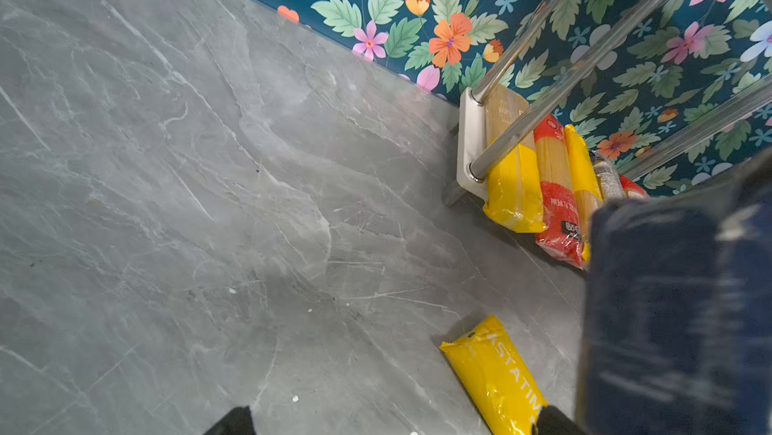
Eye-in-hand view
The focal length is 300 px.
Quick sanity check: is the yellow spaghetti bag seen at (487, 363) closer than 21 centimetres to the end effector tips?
No.
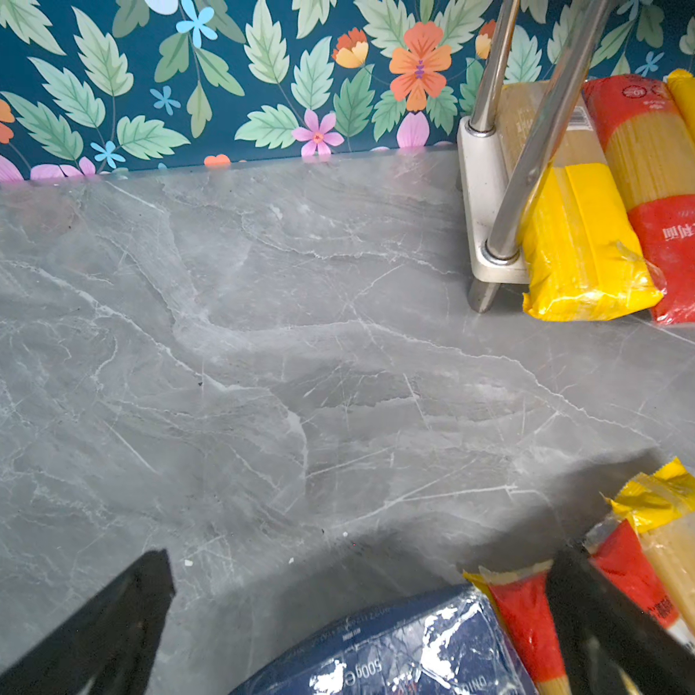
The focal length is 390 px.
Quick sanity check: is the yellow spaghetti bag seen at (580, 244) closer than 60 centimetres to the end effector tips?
Yes.
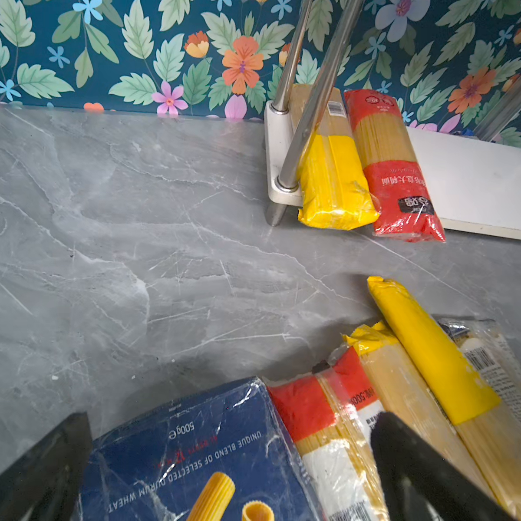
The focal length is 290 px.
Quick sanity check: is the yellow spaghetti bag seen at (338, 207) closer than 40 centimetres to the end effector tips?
Yes.
